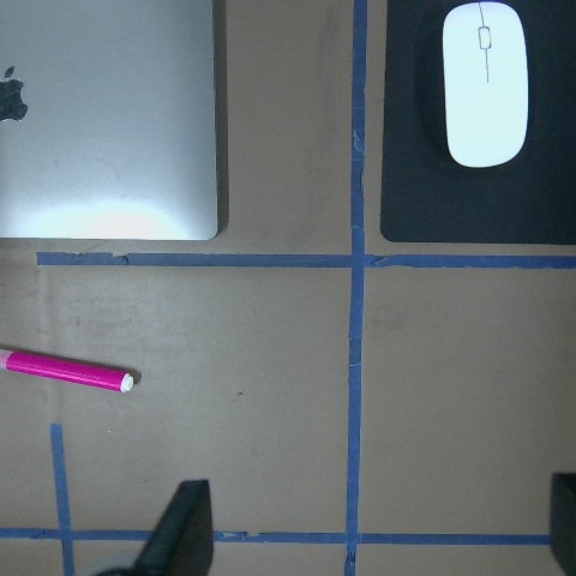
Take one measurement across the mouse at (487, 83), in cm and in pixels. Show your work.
True span ~ 5.8 cm
Opposite edges: (445, 86), (527, 82)
Apparent span = sqrt((527 - 445)**2 + (86 - 82)**2) = 82 px
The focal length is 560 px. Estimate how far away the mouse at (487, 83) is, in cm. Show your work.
Distance = focal length * true span / apparent span = 560 * 5.8 / 82 = 39.6 cm
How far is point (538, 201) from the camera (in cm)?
42.5
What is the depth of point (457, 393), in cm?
45.5
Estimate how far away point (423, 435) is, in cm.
46.2
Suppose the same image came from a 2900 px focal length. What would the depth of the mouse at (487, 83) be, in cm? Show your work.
Distance = focal length * true span / apparent span = 2900 * 5.8 / 82 = 205.1 cm
